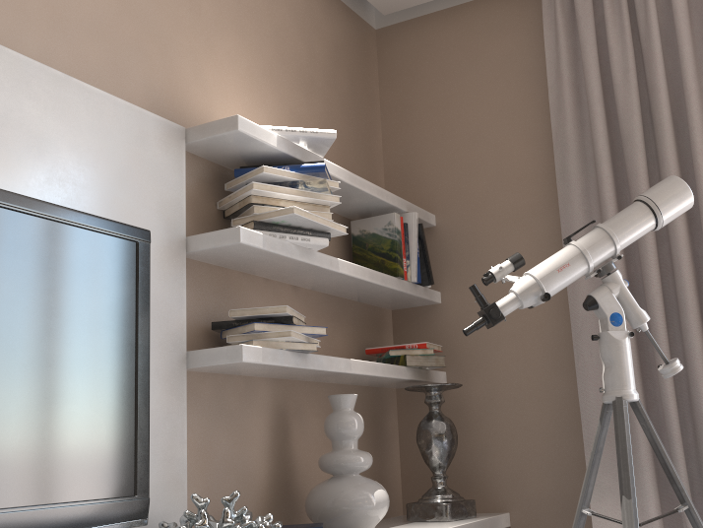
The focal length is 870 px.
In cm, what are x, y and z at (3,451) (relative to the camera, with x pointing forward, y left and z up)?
(171, 67, -36)

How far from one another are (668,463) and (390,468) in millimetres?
1307

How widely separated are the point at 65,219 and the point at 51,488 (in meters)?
0.57

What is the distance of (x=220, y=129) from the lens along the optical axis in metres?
2.50

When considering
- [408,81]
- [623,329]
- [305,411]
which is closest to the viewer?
[623,329]

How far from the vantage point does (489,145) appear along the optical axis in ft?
11.6

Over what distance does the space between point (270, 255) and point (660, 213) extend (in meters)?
1.15

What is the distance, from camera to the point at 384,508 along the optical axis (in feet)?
8.72

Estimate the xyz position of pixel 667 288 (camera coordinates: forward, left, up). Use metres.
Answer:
(3.00, -1.11, -0.09)

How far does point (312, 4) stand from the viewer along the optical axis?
3432mm

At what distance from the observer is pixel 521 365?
10.8 feet

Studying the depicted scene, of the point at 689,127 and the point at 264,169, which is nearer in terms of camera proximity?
the point at 264,169

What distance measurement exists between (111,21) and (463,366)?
1.84m

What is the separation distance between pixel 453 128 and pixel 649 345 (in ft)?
4.02

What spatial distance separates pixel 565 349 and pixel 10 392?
6.87 feet

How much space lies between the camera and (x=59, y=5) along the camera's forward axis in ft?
7.43

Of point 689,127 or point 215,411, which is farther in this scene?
point 689,127

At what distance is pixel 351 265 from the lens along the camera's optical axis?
2.92 metres

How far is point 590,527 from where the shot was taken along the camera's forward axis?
10.1 feet

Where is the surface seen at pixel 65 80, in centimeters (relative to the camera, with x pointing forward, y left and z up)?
(218, 70, 45)

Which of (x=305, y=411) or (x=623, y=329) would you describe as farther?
(x=305, y=411)

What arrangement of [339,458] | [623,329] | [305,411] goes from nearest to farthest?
[623,329] < [339,458] < [305,411]

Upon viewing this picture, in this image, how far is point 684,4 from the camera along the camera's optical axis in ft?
10.1
